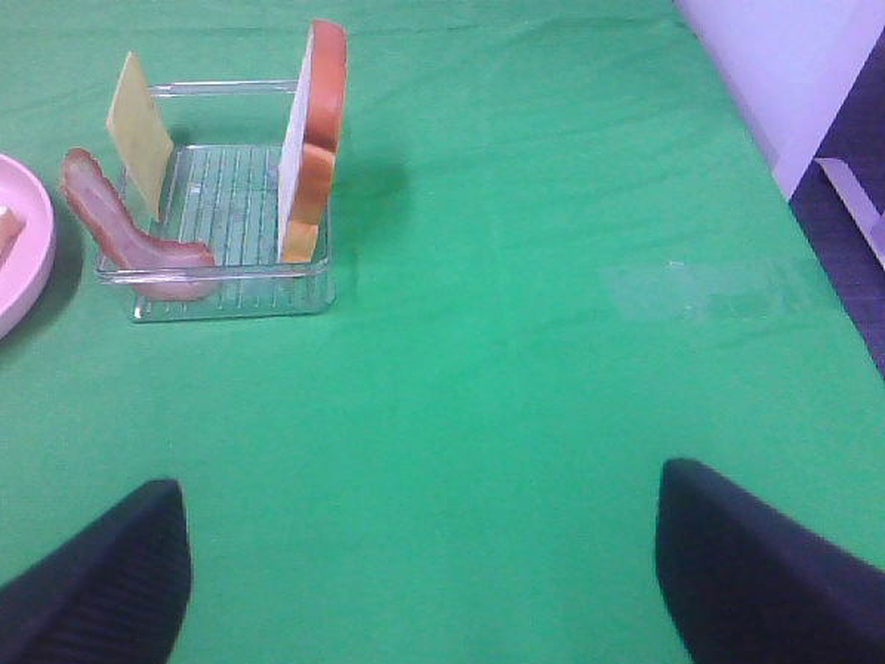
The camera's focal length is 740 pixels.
For a straight-on approach to the bread slice at (x=311, y=144), shift the end effector 4.8 centimeters to the left and 2.3 centimeters up.
The along-axis distance from the fingertips to the bread slice at (x=311, y=144) works out to 31.1 centimeters.
